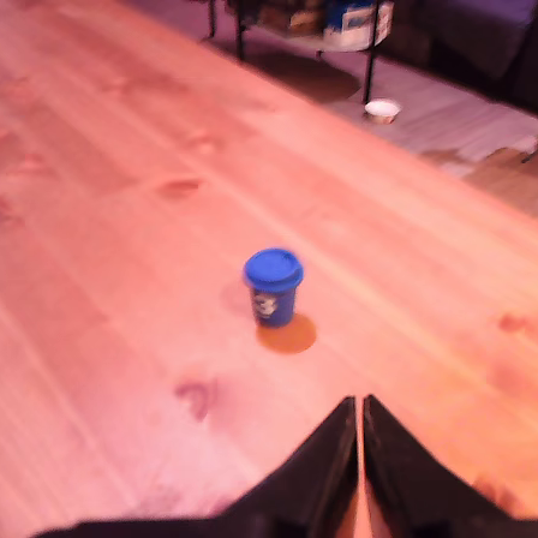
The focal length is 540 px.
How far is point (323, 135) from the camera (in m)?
0.553
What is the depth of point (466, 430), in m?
0.294
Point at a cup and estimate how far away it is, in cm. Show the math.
Pixel: (273, 269)
Endpoints: (268, 248), (285, 323)
Size in the image = sqrt((285 - 268)^2 + (323 - 248)^2) = 77 px
Real size: about 4.8 cm
Distance from the camera = focal length * real size / size in the image = 540 * 4.8 / 77 = 33.7 cm
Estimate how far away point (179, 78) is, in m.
0.638
